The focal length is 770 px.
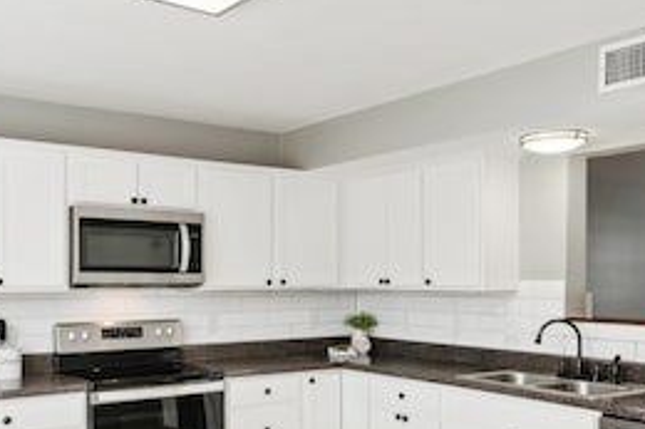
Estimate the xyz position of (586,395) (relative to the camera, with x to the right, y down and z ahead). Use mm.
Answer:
(1209, 835, 3450)

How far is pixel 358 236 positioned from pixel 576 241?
1.35 meters

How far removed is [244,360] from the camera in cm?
479

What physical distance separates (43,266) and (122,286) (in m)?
0.43

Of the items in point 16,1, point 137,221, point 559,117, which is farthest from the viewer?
point 137,221

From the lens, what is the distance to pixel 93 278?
158 inches

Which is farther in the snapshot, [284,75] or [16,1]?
[284,75]

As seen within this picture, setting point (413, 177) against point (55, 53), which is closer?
point (55, 53)

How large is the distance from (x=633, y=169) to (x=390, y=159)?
2.91 metres

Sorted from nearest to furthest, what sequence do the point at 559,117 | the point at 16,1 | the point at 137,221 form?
1. the point at 16,1
2. the point at 559,117
3. the point at 137,221

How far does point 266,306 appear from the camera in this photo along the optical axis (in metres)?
5.03

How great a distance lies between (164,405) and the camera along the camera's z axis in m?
3.90

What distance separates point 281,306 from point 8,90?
2114mm

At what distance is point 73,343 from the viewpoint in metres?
4.20

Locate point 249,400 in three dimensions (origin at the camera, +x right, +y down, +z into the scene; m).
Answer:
(-0.41, 1.05, 4.24)

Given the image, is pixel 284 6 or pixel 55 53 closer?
pixel 284 6

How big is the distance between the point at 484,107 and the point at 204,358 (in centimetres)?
228

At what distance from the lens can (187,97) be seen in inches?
170

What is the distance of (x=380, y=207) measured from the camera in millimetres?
4765

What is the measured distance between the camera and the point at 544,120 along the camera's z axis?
3.50 meters

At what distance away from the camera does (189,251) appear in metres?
4.34

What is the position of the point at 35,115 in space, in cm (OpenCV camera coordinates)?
(-159, -54, 432)

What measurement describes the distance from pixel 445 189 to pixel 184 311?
1.74 m
